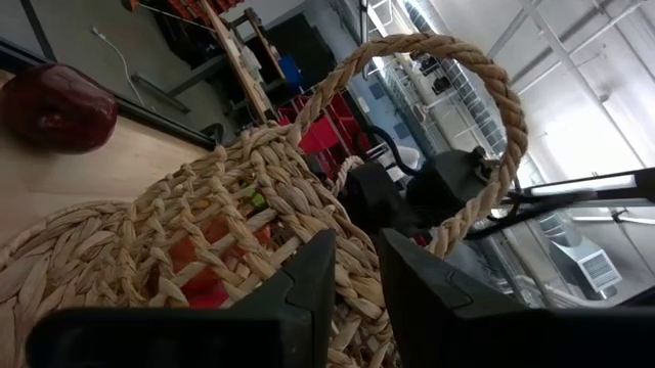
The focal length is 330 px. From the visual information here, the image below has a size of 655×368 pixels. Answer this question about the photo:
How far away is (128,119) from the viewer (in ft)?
1.541

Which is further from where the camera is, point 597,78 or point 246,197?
point 597,78

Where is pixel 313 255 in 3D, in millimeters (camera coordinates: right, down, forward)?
(-4, 17, 82)

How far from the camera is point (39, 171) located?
27.9 centimetres

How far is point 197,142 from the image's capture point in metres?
0.670

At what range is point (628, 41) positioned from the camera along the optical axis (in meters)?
1.913

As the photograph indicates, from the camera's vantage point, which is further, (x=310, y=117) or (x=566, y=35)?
(x=566, y=35)

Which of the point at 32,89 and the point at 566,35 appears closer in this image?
the point at 32,89

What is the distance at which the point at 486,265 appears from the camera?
399.3 cm

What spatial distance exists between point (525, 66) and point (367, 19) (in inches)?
80.60

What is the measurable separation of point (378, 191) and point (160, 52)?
313.4 centimetres

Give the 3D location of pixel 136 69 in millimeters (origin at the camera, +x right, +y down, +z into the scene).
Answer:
(-1314, -800, 2229)

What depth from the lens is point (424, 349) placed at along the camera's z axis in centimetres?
7.0

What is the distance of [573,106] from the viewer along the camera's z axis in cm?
251.1

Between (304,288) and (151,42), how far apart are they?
131.18 inches

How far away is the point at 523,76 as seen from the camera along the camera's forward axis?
9.420 feet

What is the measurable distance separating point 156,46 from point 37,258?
3.168m

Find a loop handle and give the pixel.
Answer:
(492, 92)
